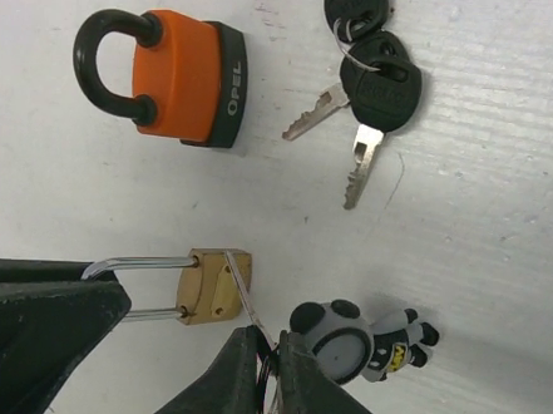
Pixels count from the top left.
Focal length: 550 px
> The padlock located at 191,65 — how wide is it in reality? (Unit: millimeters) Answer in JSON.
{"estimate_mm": 41}
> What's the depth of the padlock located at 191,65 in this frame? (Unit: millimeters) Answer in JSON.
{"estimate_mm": 188}
